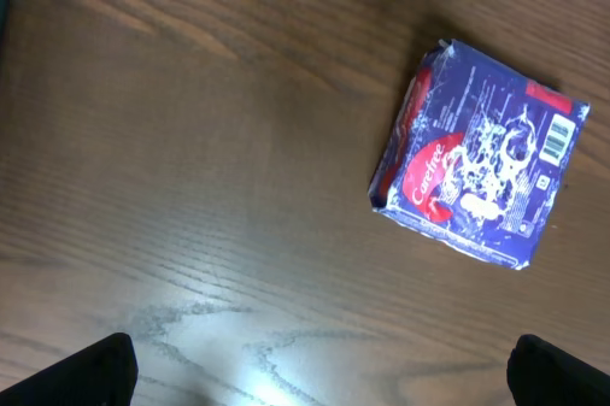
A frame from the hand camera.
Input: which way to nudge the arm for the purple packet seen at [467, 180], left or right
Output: Right
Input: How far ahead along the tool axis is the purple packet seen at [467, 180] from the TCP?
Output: ~17.5 centimeters
